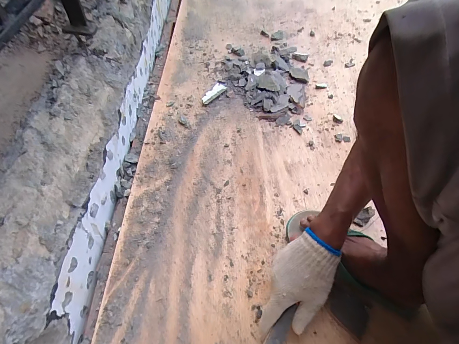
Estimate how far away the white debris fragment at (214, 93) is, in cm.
81.3
